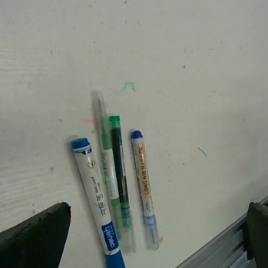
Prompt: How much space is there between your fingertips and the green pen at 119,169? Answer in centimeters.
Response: 14.9 cm in a straight line.

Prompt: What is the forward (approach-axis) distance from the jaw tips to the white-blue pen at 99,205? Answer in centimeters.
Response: Something like 6.3 cm.

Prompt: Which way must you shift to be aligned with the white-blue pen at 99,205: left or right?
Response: Left, I think.

